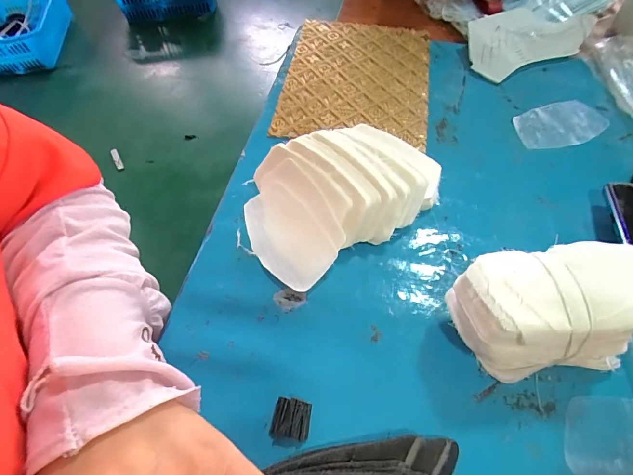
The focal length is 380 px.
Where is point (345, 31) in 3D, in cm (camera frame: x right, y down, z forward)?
(3.3, -23.7, 43.8)

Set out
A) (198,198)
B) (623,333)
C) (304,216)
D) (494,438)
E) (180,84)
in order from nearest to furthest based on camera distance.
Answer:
(623,333) → (494,438) → (304,216) → (198,198) → (180,84)

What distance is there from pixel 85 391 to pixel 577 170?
398 mm

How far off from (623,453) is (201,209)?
1.168m

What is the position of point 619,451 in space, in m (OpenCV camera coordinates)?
(0.178, 0.126, 0.224)

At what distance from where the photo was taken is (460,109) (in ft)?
1.258

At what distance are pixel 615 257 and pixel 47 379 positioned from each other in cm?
31.0

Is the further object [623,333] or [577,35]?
[577,35]

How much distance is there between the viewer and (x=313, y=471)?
0.205 m

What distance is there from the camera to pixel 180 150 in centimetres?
132.8

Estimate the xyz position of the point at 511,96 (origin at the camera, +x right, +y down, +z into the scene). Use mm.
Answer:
(197, -142, 383)

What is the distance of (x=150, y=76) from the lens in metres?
1.669

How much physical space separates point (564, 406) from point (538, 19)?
403 millimetres

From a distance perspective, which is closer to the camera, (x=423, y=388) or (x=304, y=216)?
(x=423, y=388)

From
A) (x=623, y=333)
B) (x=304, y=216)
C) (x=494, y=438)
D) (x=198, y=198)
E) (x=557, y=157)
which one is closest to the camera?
(x=623, y=333)

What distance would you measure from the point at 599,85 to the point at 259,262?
15.20 inches

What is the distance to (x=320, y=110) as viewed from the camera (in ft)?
1.240

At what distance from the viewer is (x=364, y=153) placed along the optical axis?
297 millimetres

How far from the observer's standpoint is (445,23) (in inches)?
18.93

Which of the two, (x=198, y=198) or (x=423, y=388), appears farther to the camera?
(x=198, y=198)

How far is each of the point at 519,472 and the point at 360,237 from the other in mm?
175

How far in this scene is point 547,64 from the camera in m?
0.402

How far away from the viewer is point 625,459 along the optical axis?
221mm
